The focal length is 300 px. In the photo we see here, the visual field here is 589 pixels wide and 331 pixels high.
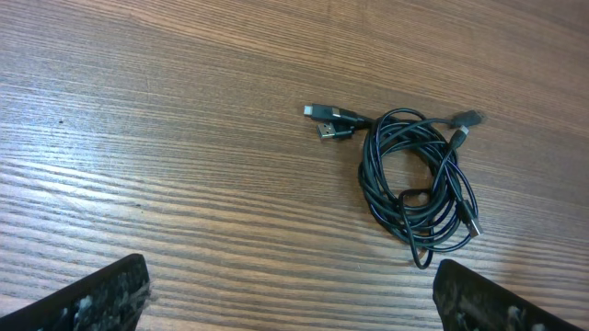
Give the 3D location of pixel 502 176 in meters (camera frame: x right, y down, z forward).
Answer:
(0.203, 0.011, 0.290)

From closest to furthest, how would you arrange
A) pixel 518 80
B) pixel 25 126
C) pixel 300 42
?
pixel 25 126 → pixel 300 42 → pixel 518 80

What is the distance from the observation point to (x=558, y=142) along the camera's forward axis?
323mm

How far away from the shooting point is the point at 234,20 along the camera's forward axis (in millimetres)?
253

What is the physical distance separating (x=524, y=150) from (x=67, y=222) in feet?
1.325

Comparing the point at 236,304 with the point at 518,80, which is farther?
the point at 518,80

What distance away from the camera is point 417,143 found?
0.256 m

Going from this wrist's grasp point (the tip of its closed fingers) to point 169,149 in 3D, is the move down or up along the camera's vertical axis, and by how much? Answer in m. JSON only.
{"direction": "up", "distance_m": 0.046}

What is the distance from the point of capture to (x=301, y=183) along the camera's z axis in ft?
0.767

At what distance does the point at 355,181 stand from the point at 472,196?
0.314 feet

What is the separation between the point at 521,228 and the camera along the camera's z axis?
0.281 m

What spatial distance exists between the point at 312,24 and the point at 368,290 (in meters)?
0.234

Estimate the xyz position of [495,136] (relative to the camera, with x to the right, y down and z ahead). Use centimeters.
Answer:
(20.4, -3.0, 30.1)

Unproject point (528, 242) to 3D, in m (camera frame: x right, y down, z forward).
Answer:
(0.221, 0.072, 0.279)

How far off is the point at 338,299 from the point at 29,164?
0.747 feet

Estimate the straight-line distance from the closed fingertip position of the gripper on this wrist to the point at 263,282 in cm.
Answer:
12.6

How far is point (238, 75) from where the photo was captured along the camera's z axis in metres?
0.242

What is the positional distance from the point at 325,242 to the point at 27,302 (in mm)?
189

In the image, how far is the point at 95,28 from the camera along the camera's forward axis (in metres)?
0.221

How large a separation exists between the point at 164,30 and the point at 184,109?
69 millimetres

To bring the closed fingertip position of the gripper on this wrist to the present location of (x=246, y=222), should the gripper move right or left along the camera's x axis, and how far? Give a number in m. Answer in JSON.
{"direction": "left", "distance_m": 0.034}

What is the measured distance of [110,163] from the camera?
20.2cm

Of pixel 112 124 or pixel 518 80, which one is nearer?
pixel 112 124

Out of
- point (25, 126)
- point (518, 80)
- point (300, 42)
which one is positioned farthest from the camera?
point (518, 80)

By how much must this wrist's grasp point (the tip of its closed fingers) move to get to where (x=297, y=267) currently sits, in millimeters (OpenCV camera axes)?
(3, 40, 123)

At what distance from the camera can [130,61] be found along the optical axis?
222 mm
